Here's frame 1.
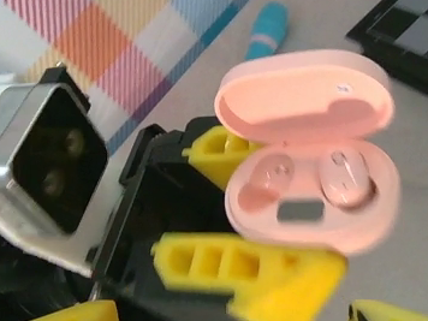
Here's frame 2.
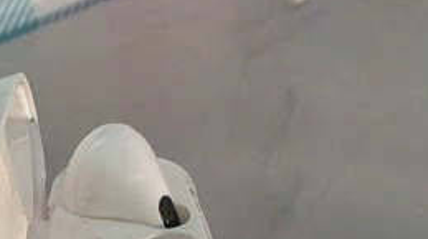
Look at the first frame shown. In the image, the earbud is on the right.
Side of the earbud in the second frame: left.
